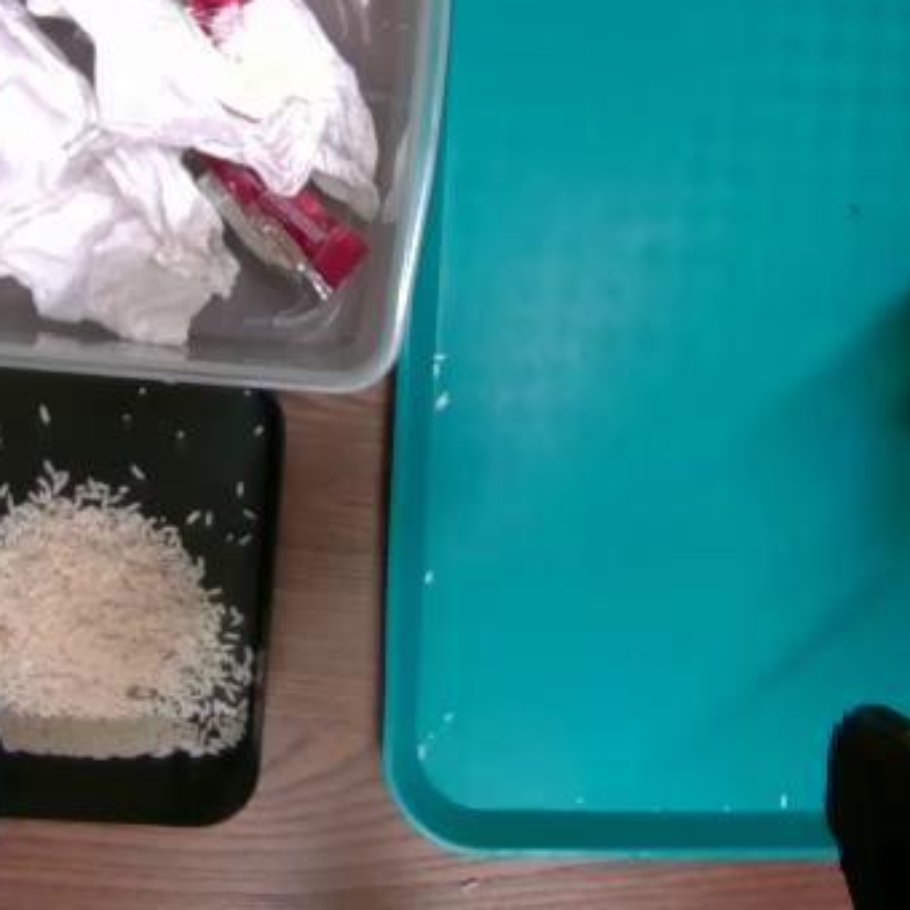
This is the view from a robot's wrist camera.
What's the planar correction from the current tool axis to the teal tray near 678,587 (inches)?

right 4.6 in, down 6.4 in

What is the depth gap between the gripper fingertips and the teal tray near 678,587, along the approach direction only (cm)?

approx. 25.0 cm

